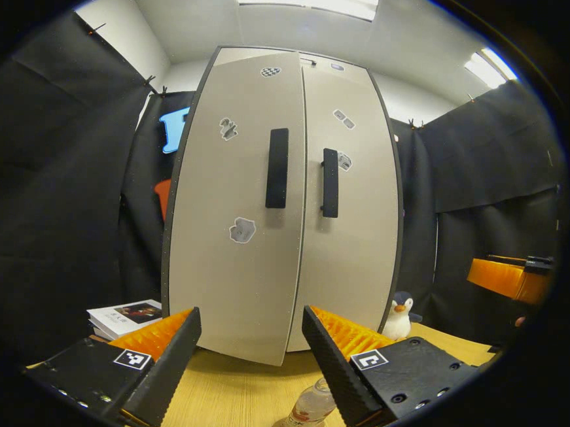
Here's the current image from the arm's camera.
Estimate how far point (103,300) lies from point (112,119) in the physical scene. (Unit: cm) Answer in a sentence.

That's roughly 92.5 cm.

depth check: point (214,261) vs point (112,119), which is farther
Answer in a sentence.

Point (112,119) is deeper.

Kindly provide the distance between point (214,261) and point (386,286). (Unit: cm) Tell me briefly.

~34.5 cm

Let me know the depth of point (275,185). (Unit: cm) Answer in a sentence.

That's 32.2 cm.

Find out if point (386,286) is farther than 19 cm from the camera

Yes

